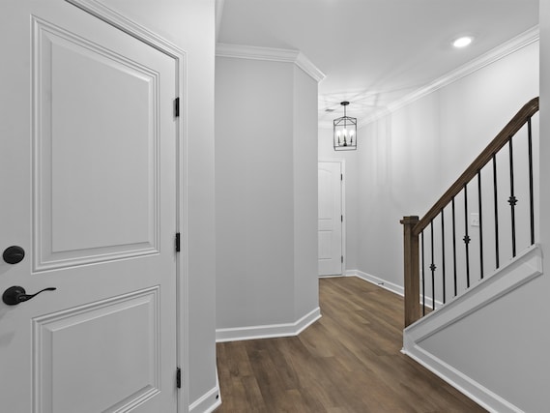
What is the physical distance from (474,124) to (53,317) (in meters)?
3.92

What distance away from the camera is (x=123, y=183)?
5.11 ft

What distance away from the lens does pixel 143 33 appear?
5.34 feet

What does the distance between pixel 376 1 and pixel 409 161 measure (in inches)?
98.0

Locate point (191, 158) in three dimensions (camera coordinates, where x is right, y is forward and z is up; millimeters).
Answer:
(-466, 1939, 270)

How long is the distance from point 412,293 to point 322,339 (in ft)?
2.97

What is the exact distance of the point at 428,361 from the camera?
8.49ft

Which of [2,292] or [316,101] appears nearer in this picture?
[2,292]

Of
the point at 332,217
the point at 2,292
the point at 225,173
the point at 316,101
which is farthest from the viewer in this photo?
the point at 332,217

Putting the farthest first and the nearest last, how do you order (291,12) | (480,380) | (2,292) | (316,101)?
(316,101) → (291,12) → (480,380) → (2,292)

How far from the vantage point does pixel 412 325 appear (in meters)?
2.77

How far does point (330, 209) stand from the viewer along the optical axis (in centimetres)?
602

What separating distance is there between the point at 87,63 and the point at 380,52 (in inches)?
112

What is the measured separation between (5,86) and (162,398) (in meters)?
1.53

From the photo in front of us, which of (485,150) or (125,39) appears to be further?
(485,150)

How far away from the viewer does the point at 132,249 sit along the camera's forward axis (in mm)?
1610

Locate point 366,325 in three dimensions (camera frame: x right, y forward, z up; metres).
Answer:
(0.93, 3.55, -1.21)

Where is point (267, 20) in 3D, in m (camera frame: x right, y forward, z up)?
(-0.06, 2.80, 1.49)

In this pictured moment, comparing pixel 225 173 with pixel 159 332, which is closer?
pixel 159 332

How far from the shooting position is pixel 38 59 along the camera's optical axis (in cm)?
124

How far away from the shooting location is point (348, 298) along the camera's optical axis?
461 centimetres

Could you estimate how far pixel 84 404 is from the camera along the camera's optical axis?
1403mm

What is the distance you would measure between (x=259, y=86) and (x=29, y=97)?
7.54ft
